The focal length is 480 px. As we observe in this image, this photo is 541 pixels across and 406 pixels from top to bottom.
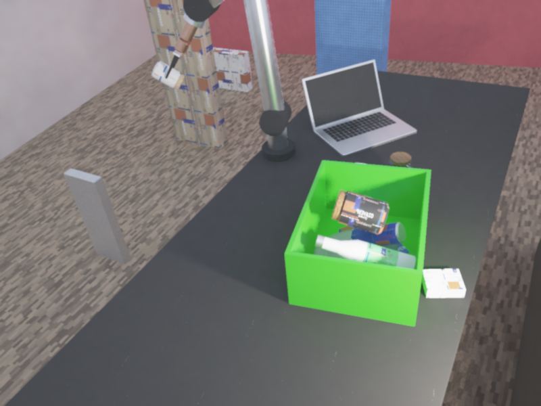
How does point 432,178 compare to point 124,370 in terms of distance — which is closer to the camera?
point 124,370

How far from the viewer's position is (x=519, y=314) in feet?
7.089

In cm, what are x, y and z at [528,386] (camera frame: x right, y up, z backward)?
(79.3, -56.2, -147.8)

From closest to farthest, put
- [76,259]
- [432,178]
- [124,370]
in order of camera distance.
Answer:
[124,370], [432,178], [76,259]

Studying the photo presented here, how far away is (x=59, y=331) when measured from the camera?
231.4 centimetres

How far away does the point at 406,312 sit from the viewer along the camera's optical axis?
3.577 feet

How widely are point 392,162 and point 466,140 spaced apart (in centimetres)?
47.4

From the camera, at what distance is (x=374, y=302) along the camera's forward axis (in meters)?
1.101

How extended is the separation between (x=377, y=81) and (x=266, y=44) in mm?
609

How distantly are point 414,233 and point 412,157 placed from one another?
0.409 metres

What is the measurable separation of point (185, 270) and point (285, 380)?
441mm

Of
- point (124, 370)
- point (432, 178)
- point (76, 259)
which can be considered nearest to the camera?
point (124, 370)

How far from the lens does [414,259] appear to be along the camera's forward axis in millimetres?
1115

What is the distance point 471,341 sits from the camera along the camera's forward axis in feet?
6.794

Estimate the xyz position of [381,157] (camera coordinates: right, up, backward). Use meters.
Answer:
(0.388, 0.160, -1.687)

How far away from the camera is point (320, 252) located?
4.199ft

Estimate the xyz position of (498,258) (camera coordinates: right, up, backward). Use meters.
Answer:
(1.158, -0.283, -2.441)

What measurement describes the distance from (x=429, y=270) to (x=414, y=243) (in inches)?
5.20

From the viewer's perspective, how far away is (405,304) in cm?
107.4

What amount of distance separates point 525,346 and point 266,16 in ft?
4.978

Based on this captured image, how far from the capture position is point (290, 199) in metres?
1.538

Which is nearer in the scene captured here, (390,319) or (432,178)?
(390,319)
